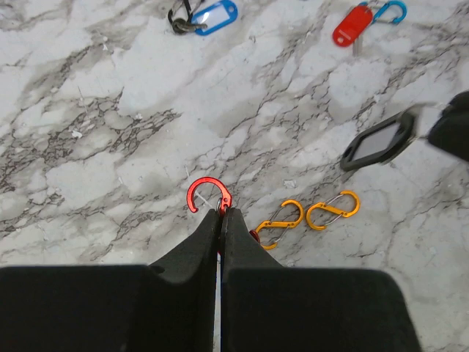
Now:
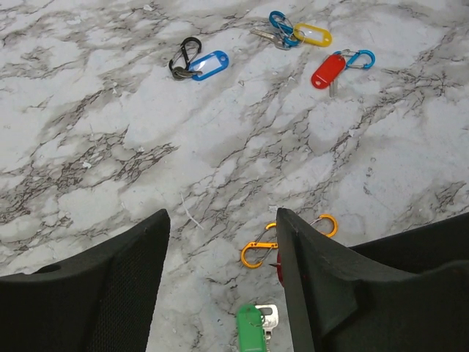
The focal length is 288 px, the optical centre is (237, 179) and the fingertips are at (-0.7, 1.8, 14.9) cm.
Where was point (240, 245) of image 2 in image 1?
[252, 224]
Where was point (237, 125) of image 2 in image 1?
[248, 88]
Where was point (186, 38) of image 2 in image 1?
out of view
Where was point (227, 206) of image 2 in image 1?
[238, 181]
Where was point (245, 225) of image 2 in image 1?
[258, 202]
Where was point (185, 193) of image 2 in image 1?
[190, 166]
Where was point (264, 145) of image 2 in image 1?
[278, 112]
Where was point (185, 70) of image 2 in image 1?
[187, 23]
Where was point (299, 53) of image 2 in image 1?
[319, 3]
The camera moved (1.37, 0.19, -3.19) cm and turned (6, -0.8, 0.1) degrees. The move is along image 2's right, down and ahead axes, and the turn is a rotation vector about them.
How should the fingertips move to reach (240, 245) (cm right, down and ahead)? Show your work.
Match in image 1: (252, 224)
Lens distortion: small
Without the rotation = (252, 224) rotated by (-6, 0.8, -0.1) degrees = (257, 256)
Shift in x = 257 - 240 = 17 px
Pixels from centre = 257 - 237 = 20 px
Depth = (focal length * move right - pixels from centre * move ahead) / shift = (288 * 1.37 - 20 * (-3.19)) / 17 = (394.56 - (-63.8)) / 17 = 458.36 / 17 = 27.0 cm
Right of the camera = (x - centre x) * depth / focal length = (240 - 237) * 27.0 / 288 = 0.3 cm
Down from the camera = (y - centre y) * depth / focal length = (245 - 179) * 27.0 / 288 = 6.2 cm
Offset = (right, down, depth) - fingertips = (0.3, 6.2, 27.0) - (-0.7, 1.8, 14.9) = (1.0, 4.4, 12.1) cm
Between the fingers? no
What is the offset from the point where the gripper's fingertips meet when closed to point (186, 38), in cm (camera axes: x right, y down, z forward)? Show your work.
Match in image 1: out of view, so can't triangulate
Depth ~ 32.5 cm
Right of the camera ~ -5.8 cm
Down from the camera ~ -16.1 cm
Offset = (right, down, depth) - fingertips = (-5.8, -16.1, 32.5) - (-0.7, 1.8, 14.9) = (-5.1, -17.9, 17.6) cm
Between the fingers? no
